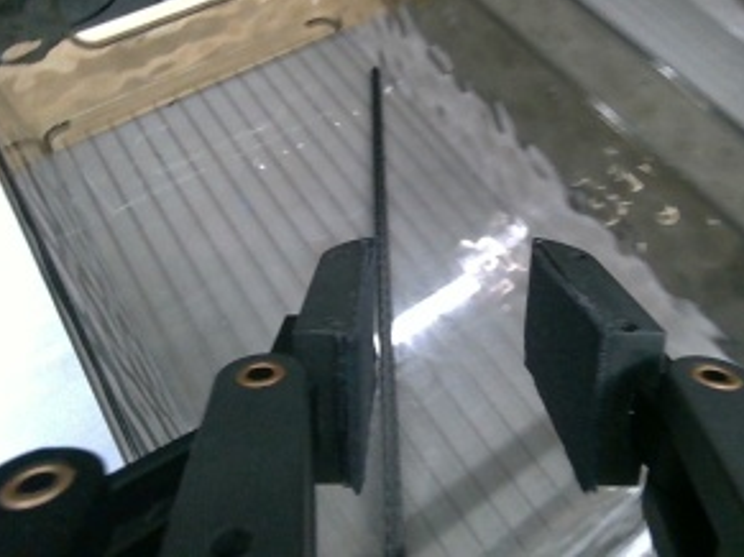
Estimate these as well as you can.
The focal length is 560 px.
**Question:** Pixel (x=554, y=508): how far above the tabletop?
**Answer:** It's 0.0 in up.

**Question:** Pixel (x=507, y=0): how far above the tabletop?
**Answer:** Its height is 2.3 in.

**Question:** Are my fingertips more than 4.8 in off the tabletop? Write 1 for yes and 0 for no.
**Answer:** 0

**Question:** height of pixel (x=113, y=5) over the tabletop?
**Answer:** It's 1.8 in up.

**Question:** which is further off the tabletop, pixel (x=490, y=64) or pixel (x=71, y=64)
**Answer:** It's pixel (x=490, y=64).

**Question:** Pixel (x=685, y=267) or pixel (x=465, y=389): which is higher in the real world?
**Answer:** It's pixel (x=685, y=267).

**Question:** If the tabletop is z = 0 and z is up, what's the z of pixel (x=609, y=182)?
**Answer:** Its height is 2.0 in.

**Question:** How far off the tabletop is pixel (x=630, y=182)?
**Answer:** It's 2.2 in up.

